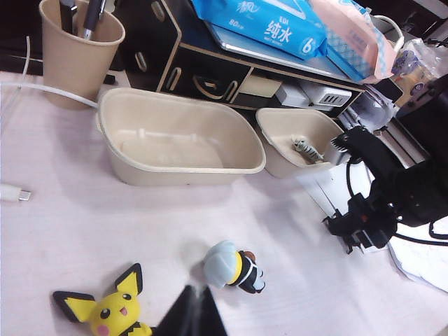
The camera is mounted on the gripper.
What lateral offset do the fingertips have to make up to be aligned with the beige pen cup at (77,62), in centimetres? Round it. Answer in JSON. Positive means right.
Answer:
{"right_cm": -14}
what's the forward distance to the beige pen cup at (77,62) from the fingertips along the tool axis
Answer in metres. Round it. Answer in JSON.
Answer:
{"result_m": 0.25}
